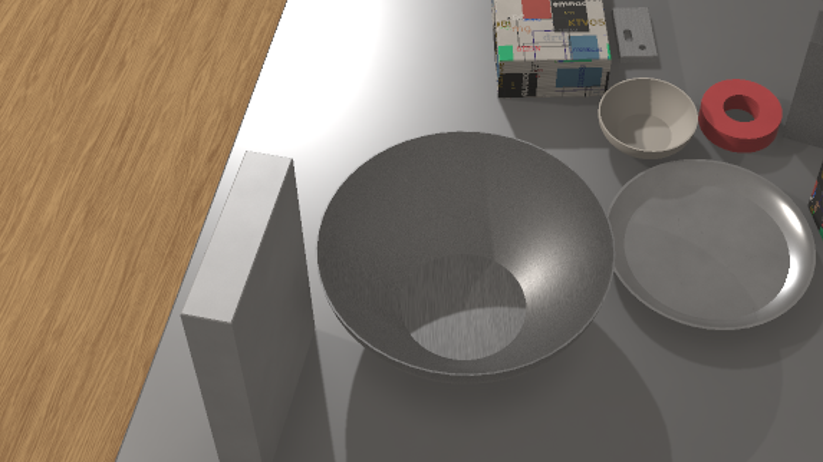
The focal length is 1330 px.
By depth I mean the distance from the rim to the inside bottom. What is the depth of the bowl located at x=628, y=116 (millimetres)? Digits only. 27
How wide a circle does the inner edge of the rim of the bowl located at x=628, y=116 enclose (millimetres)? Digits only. 82
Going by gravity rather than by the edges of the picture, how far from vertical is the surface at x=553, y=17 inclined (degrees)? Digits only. 90
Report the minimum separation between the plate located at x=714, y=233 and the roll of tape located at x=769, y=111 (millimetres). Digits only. 29
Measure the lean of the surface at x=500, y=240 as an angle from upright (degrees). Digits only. 48
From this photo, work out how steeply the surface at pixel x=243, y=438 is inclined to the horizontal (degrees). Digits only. 90
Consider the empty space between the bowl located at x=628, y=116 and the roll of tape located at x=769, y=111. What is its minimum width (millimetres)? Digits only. 9
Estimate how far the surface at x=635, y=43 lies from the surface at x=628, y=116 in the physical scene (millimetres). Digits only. 86
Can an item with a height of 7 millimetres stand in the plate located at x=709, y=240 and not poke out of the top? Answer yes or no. Yes.
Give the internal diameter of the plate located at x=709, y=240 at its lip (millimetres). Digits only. 164
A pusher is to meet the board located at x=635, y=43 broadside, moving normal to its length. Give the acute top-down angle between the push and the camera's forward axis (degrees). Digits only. 89
